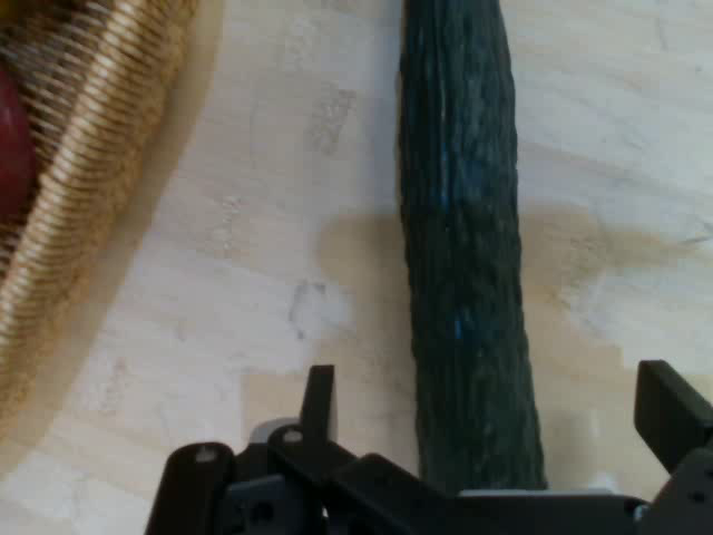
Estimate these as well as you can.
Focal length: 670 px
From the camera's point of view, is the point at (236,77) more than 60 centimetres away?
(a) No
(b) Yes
a
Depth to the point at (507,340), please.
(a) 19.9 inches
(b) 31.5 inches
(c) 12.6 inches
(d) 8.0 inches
d
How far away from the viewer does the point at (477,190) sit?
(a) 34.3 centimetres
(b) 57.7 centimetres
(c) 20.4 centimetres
c
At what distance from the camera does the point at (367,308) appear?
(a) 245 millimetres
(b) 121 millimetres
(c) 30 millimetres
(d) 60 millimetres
a
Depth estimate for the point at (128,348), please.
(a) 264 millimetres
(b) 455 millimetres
a
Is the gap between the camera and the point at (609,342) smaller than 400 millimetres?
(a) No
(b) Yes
b
